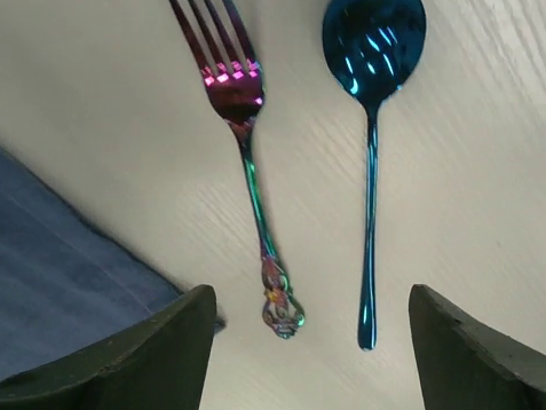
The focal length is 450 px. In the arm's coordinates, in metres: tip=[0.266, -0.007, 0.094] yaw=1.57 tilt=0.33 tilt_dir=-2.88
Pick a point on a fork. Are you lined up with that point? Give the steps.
Fork: at (248, 147)
Spot straight below the gripper: (329, 180)
Offset right in the picture ≈ -0.038 m
Offset up in the picture ≈ 0.017 m
Picture right, in the arm's axes = (cos(yaw), sin(yaw)) = (cos(1.57), sin(1.57)) = (0.001, 1.000)
Picture up, in the arm's axes = (-sin(yaw), cos(yaw)) = (-1.000, 0.001)
Move = offset right × picture right + offset up × picture up = -0.038 × (0.001, 1.000) + 0.017 × (-1.000, 0.001) = (-0.017, -0.038) m
Target = tip + move = (0.266, -0.007) + (-0.017, -0.038) = (0.249, -0.045) m
Length of the move = √((-0.017)² + (-0.038)²) = 0.042 m
Lined up (within 0.02 m)? 0.042 ≥ 0.02, so no
